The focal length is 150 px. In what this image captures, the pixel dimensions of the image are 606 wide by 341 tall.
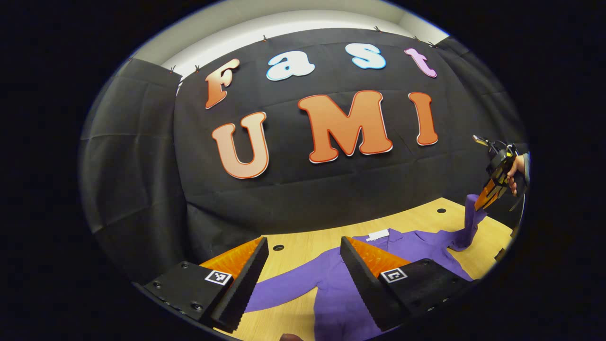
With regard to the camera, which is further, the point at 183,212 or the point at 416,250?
the point at 183,212

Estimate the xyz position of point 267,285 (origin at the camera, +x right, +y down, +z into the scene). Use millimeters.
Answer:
(-127, 449, 389)

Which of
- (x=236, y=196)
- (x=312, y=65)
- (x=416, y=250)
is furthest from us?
(x=236, y=196)

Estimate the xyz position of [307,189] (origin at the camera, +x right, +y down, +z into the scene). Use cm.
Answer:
(2.2, 8.2, 72.4)

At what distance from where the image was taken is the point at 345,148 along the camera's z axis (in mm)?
638

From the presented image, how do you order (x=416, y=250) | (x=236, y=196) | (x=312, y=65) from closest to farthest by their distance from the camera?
(x=416, y=250)
(x=312, y=65)
(x=236, y=196)

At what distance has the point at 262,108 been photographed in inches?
25.33

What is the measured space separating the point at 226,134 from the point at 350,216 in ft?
2.673

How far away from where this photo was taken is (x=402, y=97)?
55.1 cm

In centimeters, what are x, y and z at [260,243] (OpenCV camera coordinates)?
(-4.3, 7.9, 13.3)

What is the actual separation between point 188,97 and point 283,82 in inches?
26.88

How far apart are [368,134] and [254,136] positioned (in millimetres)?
529

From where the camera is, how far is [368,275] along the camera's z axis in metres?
0.071

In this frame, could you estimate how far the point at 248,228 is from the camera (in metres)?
0.829

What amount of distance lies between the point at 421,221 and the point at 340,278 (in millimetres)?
513

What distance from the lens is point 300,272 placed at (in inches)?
18.10

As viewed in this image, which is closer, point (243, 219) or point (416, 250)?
point (416, 250)

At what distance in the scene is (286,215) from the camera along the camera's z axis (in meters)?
0.778

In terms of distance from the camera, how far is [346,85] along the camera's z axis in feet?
1.907

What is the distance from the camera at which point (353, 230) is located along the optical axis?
27.67 inches

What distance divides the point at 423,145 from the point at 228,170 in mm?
1042

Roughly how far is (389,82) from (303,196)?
2.673 ft
